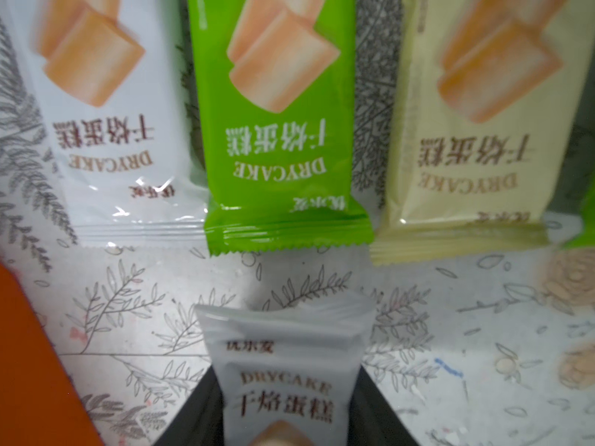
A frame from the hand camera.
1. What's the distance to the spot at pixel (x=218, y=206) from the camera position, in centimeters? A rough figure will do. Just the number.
8
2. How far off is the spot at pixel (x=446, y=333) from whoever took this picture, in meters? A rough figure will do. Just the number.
0.10
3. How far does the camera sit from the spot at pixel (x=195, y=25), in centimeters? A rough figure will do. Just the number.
7
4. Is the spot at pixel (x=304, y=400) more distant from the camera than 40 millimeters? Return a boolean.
True
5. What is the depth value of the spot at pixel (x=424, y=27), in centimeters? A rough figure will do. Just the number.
6
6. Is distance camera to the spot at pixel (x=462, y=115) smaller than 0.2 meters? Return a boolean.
True
